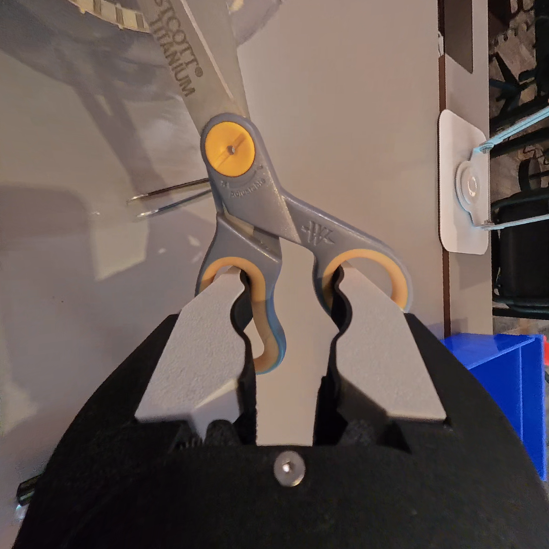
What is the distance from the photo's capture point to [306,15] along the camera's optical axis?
0.292 m

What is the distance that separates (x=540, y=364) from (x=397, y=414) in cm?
46.6

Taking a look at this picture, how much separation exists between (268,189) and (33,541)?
0.328 feet

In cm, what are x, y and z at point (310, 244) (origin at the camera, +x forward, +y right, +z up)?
(10.9, 1.5, 1.2)

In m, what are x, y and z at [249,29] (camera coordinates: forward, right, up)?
(0.167, -0.014, 0.146)

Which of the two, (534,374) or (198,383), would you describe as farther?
(534,374)

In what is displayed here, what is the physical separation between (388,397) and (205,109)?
4.12 inches

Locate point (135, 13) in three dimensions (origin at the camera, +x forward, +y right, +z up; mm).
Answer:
(160, -76, 144)

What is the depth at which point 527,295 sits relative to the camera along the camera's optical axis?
110.2cm

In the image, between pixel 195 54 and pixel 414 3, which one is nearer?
pixel 195 54

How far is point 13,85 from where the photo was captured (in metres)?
0.180

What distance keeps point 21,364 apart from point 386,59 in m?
0.491

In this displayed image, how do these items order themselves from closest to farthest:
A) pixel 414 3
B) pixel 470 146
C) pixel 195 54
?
pixel 195 54 < pixel 414 3 < pixel 470 146

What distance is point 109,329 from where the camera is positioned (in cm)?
19.8

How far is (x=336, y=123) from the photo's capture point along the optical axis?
30.9cm

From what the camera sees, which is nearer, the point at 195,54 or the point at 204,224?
the point at 195,54

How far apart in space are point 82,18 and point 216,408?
27.0 centimetres

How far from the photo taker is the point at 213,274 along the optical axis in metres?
0.118

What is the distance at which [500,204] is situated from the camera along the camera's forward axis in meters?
1.159

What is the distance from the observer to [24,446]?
17.4 cm

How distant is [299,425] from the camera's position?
0.271 meters

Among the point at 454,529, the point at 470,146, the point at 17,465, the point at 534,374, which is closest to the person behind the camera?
the point at 454,529

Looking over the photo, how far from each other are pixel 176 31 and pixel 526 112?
7.387 ft
